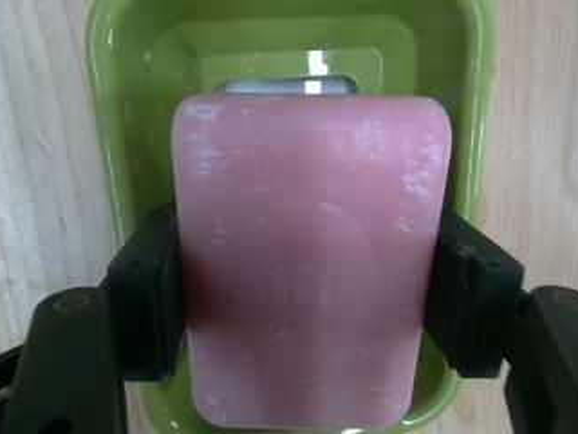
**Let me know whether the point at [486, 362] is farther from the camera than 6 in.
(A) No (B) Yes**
A

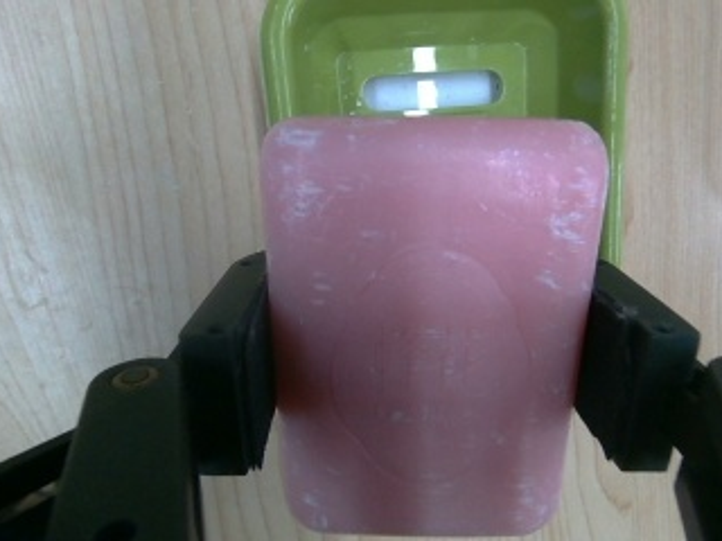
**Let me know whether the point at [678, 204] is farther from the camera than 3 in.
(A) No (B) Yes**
B

